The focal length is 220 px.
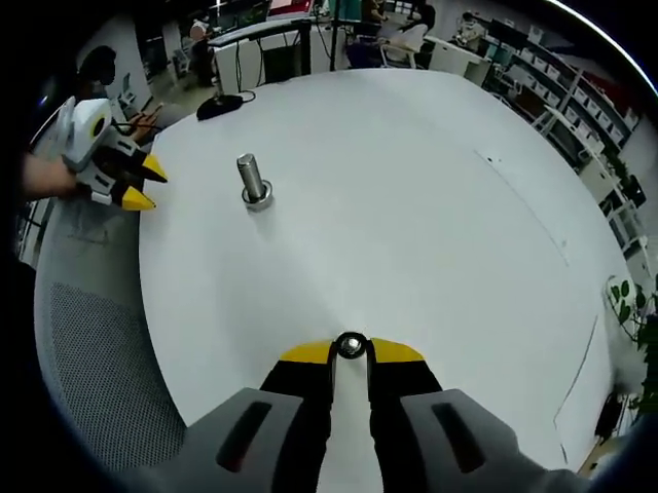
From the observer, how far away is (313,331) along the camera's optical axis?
7.13 inches

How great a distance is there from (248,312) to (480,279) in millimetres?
250

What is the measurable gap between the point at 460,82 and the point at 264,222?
0.916 metres

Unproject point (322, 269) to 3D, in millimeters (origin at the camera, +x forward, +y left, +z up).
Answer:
(209, 20, -24)

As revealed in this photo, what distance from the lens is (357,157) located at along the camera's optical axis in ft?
0.948

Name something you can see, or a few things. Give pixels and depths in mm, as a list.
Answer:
- washer (352, 346): 121 mm

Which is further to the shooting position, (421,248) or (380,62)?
(380,62)

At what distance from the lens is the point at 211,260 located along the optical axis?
0.676ft

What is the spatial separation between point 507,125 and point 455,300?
0.620 meters

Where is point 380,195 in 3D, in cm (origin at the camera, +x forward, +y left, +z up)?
(25.8, -4.6, 6.1)

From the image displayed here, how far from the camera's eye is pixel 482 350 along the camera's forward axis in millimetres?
173

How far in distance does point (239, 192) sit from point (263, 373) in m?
0.213

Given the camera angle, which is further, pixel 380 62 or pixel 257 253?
pixel 380 62

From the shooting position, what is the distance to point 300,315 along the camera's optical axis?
7.36 inches

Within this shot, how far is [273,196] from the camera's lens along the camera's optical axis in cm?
24.9

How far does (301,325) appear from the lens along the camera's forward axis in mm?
183

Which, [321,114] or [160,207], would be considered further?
[321,114]

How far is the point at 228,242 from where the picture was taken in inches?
8.56
